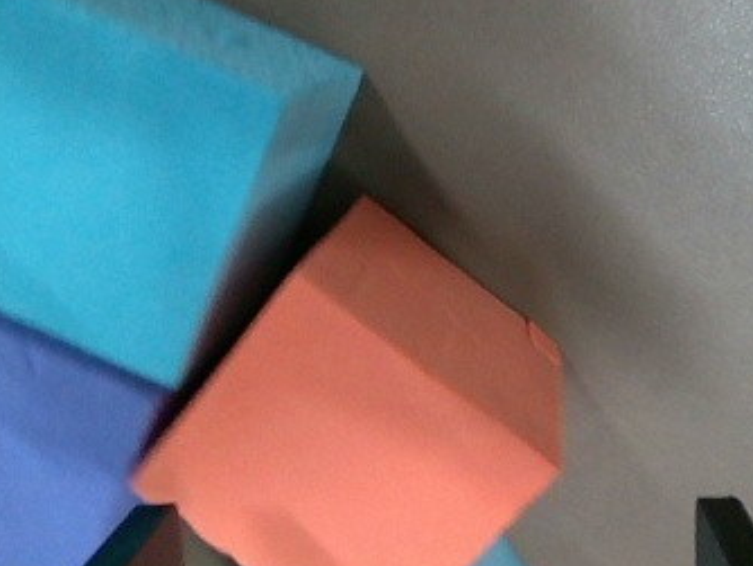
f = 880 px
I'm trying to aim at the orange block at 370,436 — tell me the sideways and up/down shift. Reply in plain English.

13 mm to the left and 15 mm up to line up with the orange block at 370,436.

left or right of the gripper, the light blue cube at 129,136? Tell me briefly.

Left, that's it.

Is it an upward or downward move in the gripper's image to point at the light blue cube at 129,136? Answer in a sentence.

Camera frame says up.

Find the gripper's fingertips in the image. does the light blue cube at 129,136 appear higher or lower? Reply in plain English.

In the image, the light blue cube at 129,136 appears higher than the gripper's fingertips.

